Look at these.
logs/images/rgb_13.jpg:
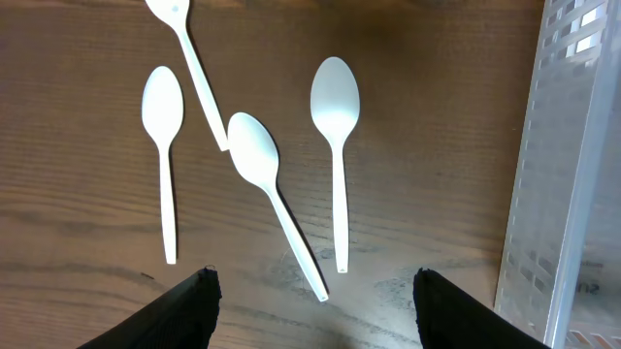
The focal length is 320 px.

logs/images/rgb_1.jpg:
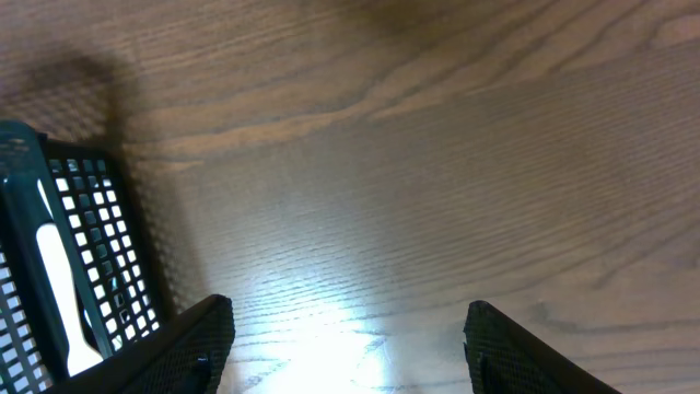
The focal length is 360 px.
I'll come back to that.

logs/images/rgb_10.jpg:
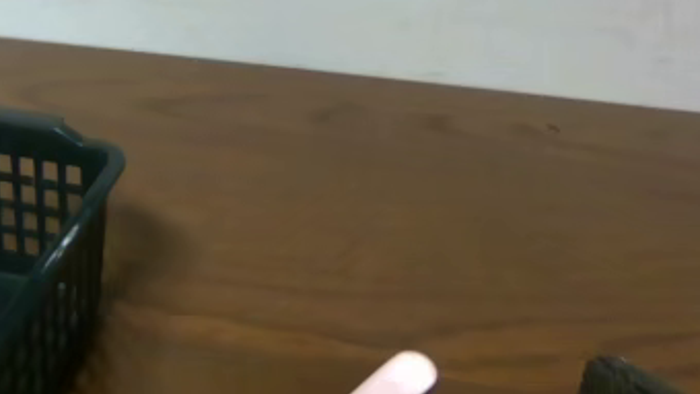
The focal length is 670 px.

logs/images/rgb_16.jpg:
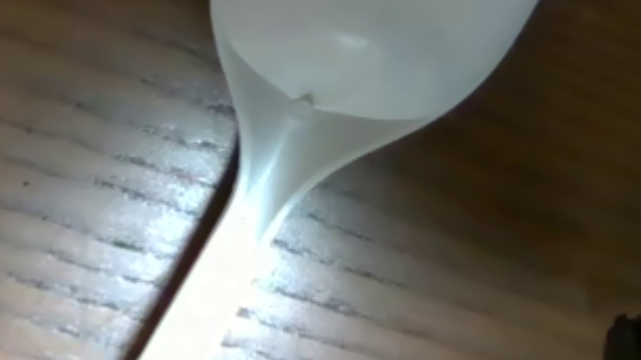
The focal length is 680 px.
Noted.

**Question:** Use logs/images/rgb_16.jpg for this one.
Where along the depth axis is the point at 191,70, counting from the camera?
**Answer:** 84 millimetres

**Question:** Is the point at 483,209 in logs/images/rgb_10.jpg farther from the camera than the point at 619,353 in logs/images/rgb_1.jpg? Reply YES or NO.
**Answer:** YES

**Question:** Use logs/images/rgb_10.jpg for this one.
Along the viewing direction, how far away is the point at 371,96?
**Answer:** 586 millimetres

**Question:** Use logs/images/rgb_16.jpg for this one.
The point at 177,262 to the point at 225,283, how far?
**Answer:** 8 millimetres

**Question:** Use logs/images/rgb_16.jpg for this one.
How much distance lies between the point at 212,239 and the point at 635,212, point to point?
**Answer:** 62 millimetres

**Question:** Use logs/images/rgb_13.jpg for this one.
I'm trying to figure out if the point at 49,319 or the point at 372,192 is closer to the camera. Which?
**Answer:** the point at 372,192

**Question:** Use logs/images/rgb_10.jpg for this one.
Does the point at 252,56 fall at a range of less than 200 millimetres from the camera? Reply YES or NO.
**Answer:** NO

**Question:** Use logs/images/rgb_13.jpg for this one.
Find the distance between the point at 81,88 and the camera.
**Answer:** 272 millimetres

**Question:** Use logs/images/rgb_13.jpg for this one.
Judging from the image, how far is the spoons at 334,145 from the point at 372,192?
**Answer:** 47 millimetres

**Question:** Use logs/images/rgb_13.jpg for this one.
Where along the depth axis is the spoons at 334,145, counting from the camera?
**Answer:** 246 millimetres

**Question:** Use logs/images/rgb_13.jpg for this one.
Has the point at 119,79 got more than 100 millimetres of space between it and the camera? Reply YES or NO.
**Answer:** YES

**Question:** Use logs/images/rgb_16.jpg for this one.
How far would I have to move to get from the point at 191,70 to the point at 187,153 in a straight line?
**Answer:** 12 millimetres

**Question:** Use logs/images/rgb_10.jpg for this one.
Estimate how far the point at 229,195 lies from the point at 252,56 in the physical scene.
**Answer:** 209 millimetres

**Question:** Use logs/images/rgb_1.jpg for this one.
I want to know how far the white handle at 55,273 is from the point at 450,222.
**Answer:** 330 millimetres

